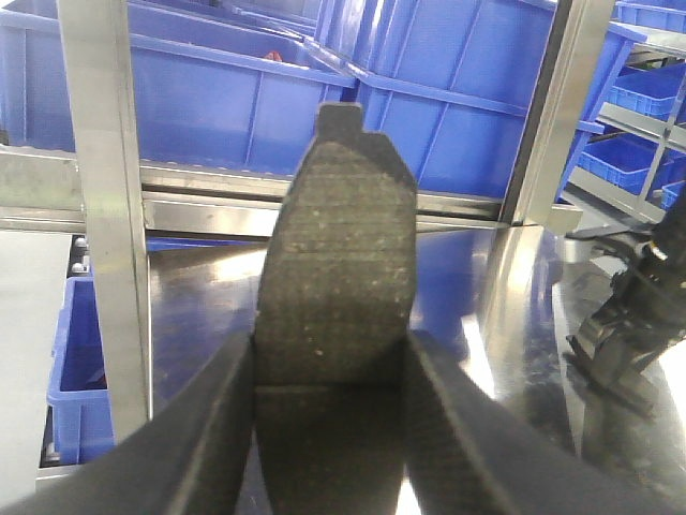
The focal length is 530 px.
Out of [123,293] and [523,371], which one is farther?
[123,293]

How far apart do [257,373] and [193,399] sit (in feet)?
0.084

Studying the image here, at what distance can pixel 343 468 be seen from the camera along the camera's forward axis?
0.117 m

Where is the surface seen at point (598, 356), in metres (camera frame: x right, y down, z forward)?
(0.259, 0.120, 0.520)

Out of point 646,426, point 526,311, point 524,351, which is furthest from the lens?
point 526,311

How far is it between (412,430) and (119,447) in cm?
5.3

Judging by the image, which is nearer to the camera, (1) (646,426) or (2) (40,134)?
(1) (646,426)

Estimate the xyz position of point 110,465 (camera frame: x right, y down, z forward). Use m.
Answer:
(-0.028, 0.029, 0.068)

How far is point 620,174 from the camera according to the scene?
3422mm

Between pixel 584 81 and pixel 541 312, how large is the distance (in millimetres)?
357

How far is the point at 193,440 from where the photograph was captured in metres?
0.075

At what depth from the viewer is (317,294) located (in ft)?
0.360

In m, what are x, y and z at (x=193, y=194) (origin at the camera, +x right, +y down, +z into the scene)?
(-0.186, -0.052, 0.715)

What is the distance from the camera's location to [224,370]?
0.325ft

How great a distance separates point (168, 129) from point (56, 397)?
44.1cm

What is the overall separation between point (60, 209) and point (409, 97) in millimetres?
504

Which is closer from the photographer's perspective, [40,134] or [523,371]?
[523,371]

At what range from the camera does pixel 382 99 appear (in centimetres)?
79.1

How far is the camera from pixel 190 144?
0.776m

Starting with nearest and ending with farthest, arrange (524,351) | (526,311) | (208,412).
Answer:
(208,412) → (524,351) → (526,311)

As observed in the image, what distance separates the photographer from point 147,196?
2.144 feet

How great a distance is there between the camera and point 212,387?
0.092 metres
